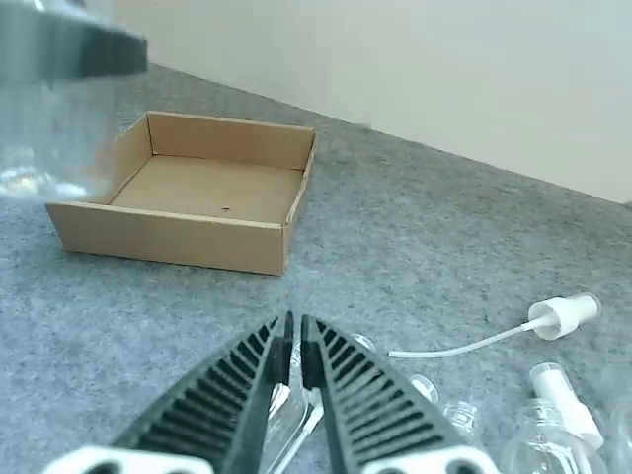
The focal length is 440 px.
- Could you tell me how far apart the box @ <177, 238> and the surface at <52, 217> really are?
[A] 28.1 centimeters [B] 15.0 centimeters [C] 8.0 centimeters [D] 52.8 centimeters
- C
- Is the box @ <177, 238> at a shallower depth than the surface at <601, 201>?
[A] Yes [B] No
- A
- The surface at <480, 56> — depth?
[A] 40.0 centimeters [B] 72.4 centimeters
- A
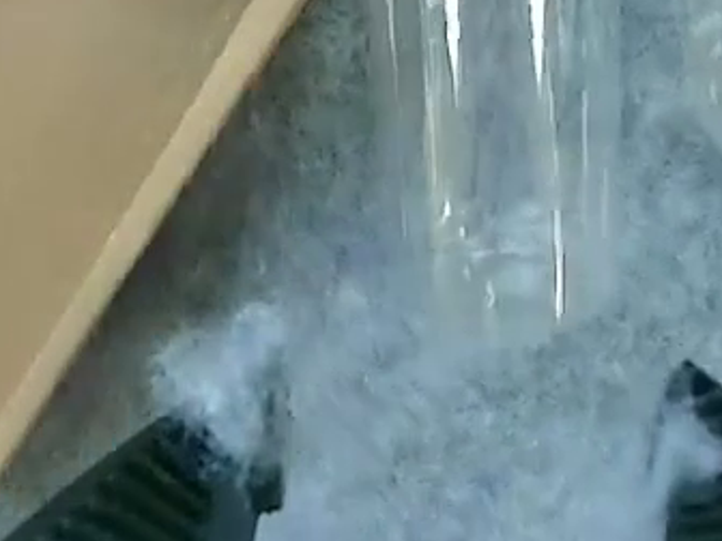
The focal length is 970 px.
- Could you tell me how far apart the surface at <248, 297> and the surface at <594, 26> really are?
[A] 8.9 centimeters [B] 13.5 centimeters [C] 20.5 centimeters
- A
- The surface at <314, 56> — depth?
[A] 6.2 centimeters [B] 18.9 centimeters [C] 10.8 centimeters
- B
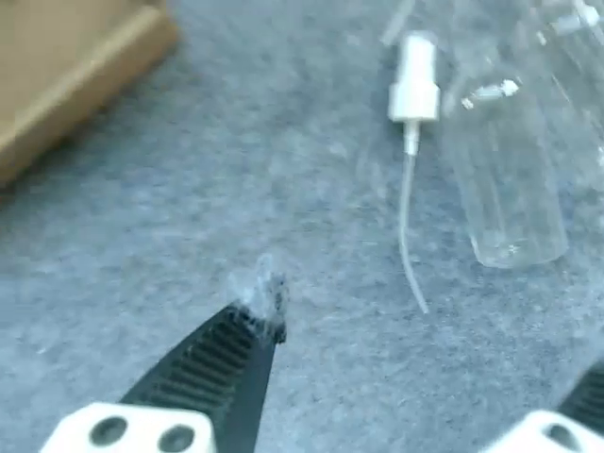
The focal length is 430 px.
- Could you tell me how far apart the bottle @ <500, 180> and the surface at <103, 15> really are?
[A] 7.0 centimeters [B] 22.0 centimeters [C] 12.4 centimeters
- B
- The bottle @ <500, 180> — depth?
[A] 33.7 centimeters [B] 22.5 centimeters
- B
